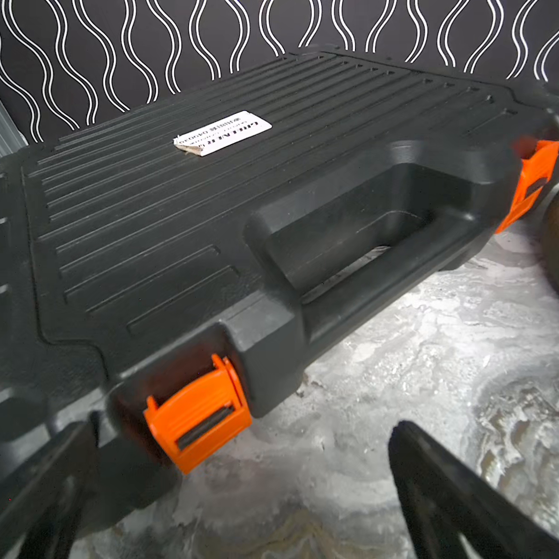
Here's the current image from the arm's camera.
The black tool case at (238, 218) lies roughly 9.0 centimetres from the fingertips.
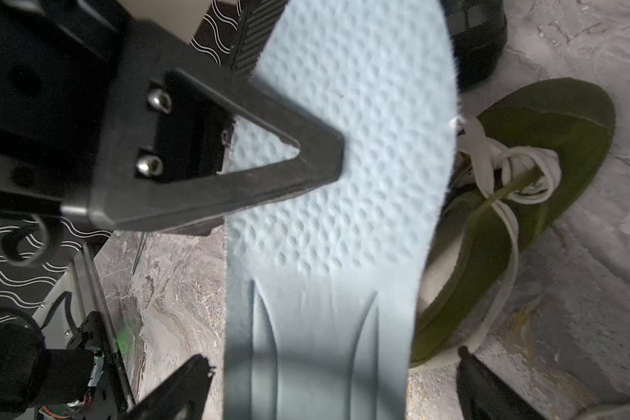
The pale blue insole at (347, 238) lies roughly 4.7 centimetres from the fingertips.
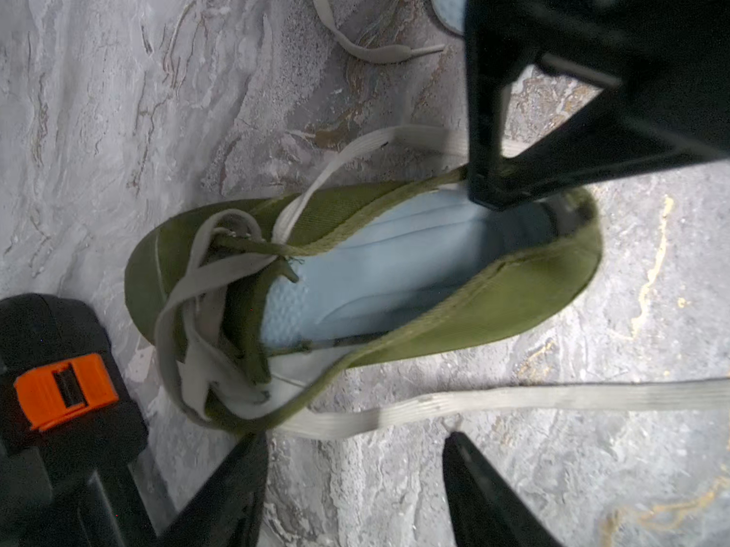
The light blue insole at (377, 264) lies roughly 10.6 centimetres from the fingertips.
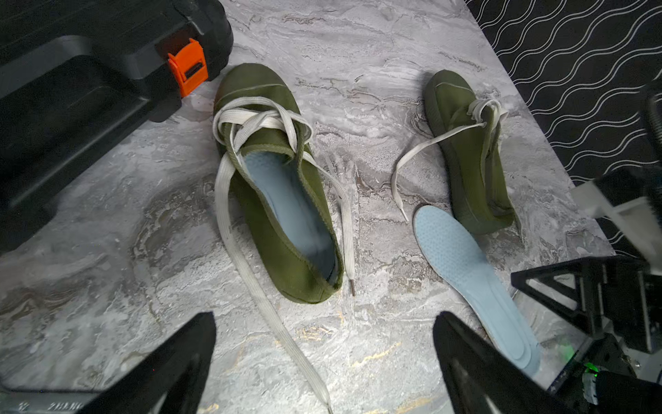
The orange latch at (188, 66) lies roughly 25.9 centimetres from the fingertips.
